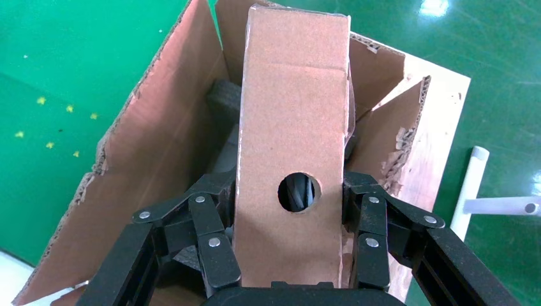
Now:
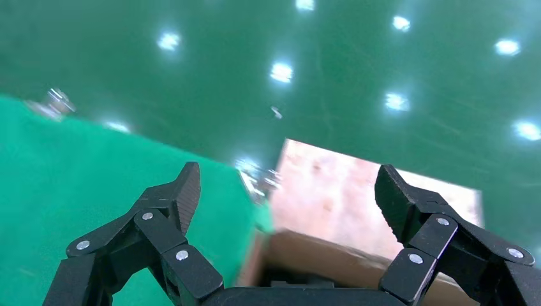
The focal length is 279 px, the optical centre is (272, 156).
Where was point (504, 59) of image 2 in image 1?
out of view
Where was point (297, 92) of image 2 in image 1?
out of view
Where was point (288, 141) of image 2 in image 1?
out of view
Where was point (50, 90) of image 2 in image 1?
out of view
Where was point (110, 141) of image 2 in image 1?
out of view
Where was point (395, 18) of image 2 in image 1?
out of view
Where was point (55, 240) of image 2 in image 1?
[43, 35]
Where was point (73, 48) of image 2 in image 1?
out of view
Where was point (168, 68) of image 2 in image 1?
out of view
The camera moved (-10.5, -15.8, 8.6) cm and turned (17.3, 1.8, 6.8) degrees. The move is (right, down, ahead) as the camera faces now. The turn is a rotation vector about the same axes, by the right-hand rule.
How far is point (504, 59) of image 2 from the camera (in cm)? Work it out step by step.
Same point in image 1: out of view, so can't triangulate
Depth ≈ 66.9 cm
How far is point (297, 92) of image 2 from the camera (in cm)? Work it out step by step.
Same point in image 1: out of view, so can't triangulate
Depth ≈ 61.6 cm
